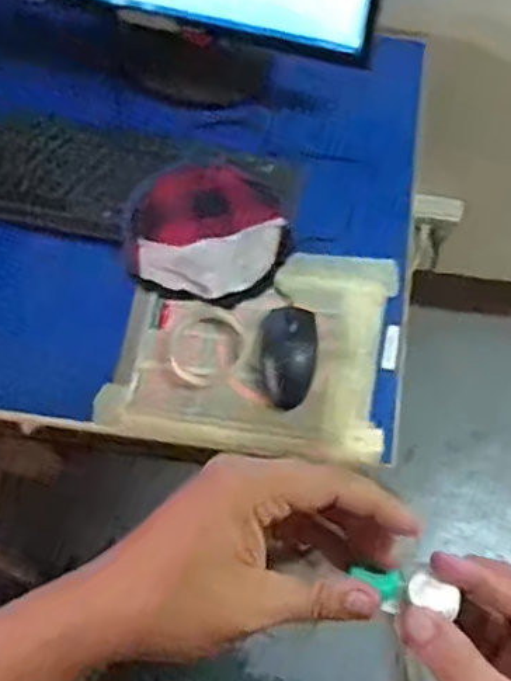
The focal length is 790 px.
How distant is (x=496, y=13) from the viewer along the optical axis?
1359mm

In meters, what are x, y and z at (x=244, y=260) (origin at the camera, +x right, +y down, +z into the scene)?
(-0.011, -0.089, 0.878)

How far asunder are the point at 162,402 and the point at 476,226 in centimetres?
92.5

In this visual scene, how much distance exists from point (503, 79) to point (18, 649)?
134.4 cm

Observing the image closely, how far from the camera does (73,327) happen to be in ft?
3.944

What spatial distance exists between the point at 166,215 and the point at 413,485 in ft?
3.197

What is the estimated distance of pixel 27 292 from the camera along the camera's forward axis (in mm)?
1161

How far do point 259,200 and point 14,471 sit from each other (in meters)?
0.576

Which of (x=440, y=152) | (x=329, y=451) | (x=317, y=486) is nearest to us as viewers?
(x=317, y=486)

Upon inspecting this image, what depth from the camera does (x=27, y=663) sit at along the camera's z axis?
36.1 cm

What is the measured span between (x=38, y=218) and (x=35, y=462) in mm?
369

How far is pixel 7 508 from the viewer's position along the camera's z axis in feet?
3.913

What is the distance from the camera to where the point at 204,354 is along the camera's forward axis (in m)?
0.861

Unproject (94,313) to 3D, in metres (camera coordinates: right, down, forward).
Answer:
(-0.243, -0.040, 1.202)

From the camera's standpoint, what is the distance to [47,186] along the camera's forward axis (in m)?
1.107

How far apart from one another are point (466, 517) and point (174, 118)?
1.019m

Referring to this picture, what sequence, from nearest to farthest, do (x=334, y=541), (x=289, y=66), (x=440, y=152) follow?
(x=334, y=541)
(x=289, y=66)
(x=440, y=152)

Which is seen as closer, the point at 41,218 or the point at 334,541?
the point at 334,541

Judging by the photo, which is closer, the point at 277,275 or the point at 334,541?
the point at 334,541

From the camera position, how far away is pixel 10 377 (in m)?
1.205

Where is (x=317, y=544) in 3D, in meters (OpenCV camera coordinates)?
(0.034, 0.112, 0.428)

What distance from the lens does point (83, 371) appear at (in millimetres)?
1236

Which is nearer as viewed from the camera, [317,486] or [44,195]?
[317,486]
